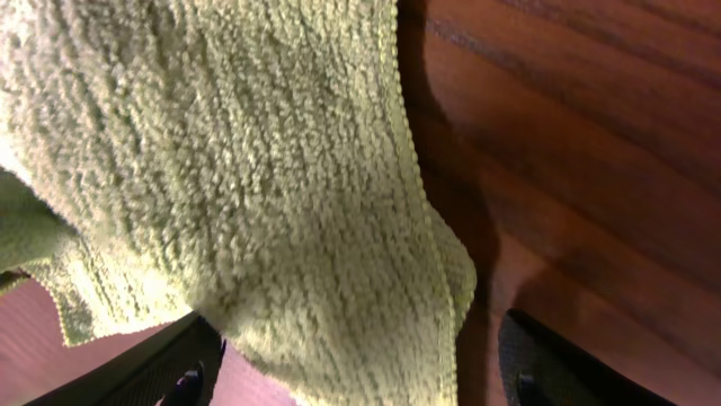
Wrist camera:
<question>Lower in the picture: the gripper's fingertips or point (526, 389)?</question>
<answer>Point (526, 389).</answer>
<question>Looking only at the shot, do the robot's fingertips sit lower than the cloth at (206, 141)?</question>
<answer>Yes.</answer>
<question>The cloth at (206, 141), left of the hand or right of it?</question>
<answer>Left.</answer>
